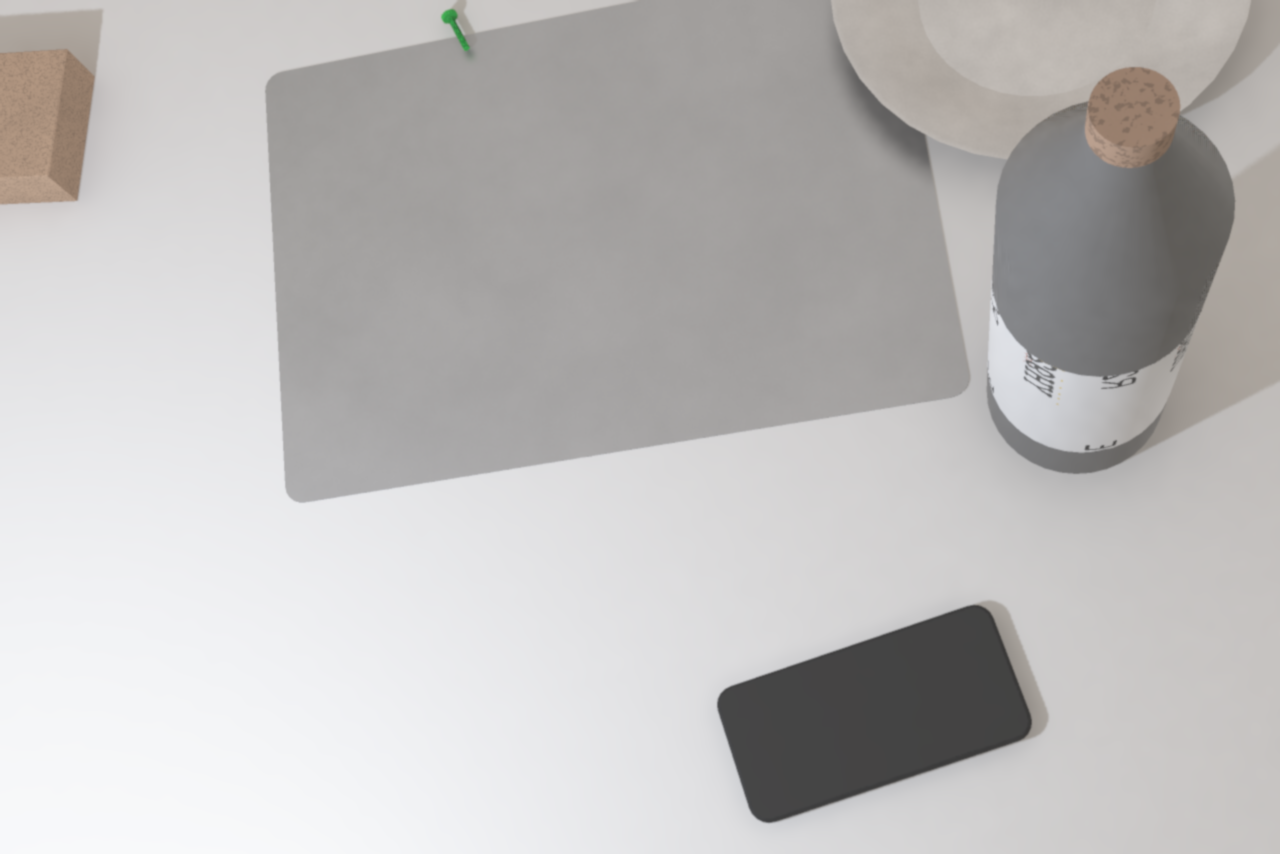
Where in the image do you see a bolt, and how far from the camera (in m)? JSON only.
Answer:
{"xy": [451, 19], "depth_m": 0.985}

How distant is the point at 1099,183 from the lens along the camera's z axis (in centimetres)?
59.6

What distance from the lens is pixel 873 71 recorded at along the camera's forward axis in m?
0.912

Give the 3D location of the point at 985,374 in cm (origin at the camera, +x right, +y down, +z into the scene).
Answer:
(17.8, -2.7, 87.5)

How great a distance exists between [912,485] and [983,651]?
9.3 centimetres

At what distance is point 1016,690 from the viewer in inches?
32.24

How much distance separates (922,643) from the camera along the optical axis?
83.3 cm

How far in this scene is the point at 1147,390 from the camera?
74.0 cm

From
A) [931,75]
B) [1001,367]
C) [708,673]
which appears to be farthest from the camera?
[931,75]

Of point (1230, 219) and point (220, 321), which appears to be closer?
point (1230, 219)

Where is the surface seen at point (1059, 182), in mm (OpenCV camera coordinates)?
(151, -88, 612)

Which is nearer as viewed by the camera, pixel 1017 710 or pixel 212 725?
pixel 1017 710

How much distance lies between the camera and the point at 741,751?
32.82 inches

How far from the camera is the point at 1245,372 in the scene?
0.852m

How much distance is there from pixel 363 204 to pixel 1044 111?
38.0 cm

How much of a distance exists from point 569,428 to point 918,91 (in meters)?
0.260

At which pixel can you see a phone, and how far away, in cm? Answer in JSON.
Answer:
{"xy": [873, 714], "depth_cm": 82.8}

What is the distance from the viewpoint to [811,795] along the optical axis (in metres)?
0.822

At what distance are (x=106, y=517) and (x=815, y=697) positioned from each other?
40.5cm
